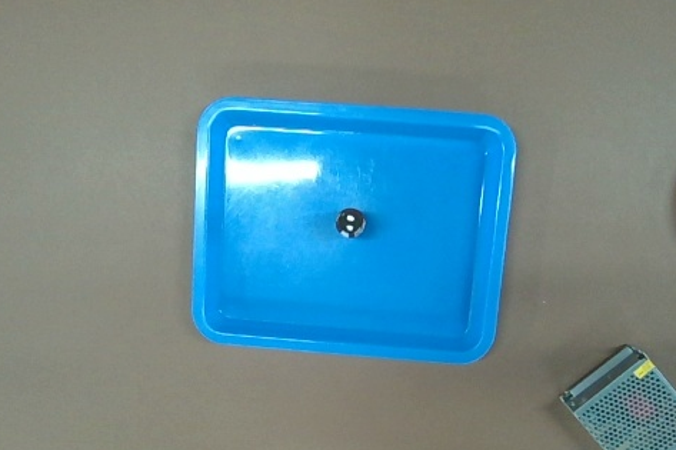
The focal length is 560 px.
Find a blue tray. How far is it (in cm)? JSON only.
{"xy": [409, 289], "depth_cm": 62.7}
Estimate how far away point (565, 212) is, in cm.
60.8
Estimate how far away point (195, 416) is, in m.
0.662
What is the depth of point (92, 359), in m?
0.655
